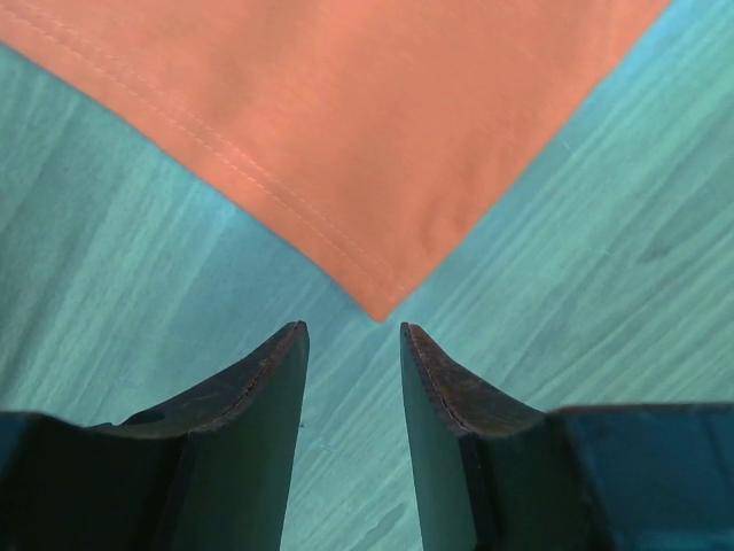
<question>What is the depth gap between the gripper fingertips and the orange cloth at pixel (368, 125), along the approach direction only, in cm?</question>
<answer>6.7</answer>
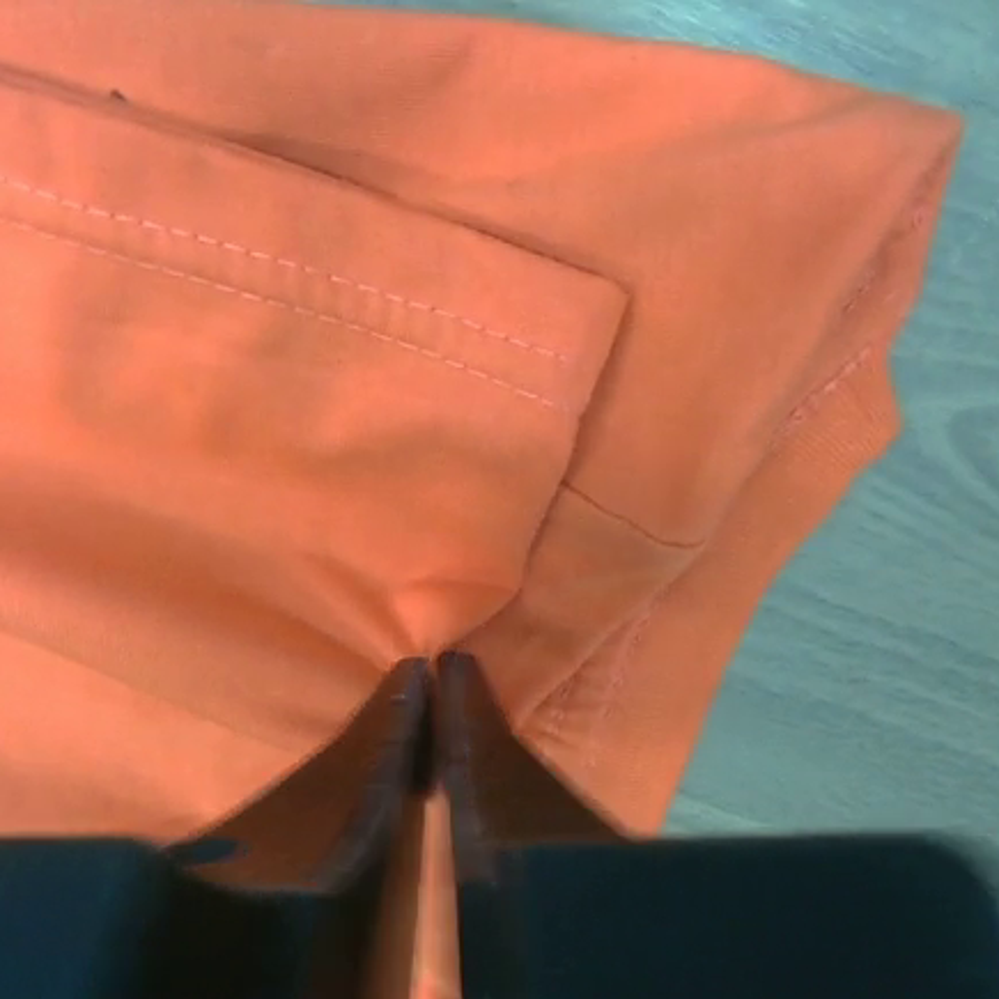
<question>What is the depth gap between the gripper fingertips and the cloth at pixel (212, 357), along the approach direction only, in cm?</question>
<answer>3.7</answer>
